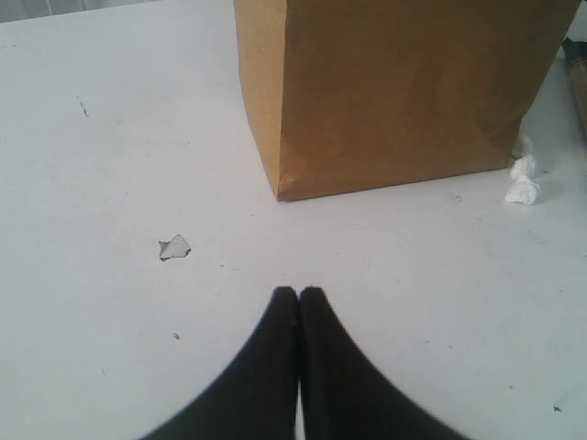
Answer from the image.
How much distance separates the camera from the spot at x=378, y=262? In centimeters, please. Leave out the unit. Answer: 31.0
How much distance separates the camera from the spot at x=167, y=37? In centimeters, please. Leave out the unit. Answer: 58.4
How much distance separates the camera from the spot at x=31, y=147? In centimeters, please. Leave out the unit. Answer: 39.3
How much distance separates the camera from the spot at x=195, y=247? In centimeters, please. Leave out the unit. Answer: 31.4
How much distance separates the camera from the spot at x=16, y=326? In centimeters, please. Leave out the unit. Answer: 26.3
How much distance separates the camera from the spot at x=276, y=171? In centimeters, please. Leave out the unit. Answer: 33.6
